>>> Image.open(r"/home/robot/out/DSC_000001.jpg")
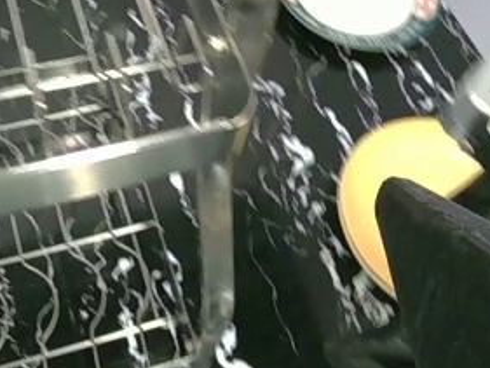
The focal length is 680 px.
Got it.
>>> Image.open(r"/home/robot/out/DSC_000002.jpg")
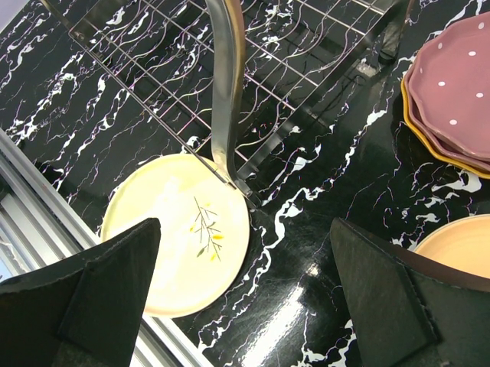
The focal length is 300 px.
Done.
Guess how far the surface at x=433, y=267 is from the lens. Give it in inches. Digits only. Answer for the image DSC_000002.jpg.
3.3
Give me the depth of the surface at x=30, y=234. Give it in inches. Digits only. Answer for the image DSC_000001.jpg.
23.8
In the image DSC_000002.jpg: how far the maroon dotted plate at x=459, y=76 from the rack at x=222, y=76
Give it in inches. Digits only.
11.4
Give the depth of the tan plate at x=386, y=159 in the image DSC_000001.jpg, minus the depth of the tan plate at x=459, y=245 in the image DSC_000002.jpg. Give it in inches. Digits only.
14.9
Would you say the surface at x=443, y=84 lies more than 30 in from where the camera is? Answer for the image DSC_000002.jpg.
No
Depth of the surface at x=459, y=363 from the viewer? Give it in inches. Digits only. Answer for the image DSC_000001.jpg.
4.6
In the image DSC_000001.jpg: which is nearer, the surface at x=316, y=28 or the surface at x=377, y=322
surface at x=377, y=322
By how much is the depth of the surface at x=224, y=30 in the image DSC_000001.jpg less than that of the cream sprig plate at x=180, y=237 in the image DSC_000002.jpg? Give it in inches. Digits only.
4.4
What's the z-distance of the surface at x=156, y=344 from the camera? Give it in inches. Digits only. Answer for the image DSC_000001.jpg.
22.9
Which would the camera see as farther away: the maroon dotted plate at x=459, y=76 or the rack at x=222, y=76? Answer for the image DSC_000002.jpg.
maroon dotted plate
